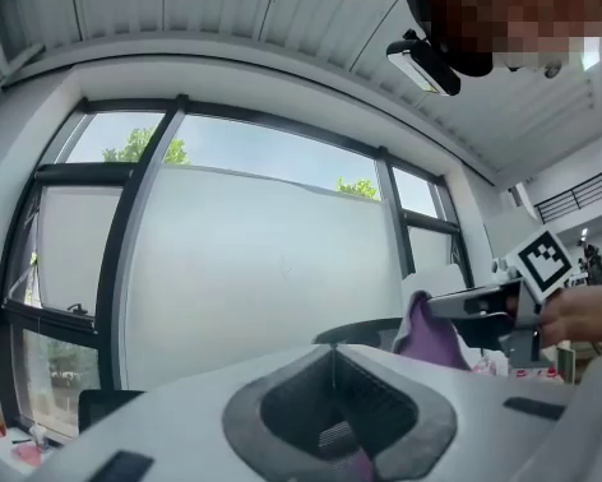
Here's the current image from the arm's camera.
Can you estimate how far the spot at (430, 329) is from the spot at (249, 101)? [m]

1.65 meters.

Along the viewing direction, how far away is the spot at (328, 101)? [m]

1.23 meters.

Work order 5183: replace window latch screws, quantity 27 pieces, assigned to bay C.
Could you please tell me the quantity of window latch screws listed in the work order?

The work order lists 27 pieces.

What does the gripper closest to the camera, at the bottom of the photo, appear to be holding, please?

Nothing that can be clearly seen.

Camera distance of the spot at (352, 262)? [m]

1.21 meters.

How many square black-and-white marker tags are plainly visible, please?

One.

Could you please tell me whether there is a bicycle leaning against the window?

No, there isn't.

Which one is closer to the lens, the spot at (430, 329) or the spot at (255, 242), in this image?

The spot at (430, 329).

